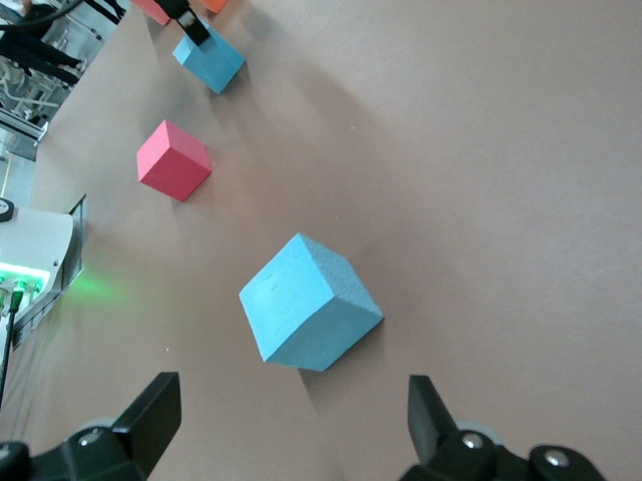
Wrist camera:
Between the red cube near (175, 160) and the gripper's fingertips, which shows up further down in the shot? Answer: the gripper's fingertips
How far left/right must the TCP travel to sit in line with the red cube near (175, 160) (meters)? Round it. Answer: 0.16 meters to the left
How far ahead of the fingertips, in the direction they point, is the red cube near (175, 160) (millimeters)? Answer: 297 millimeters
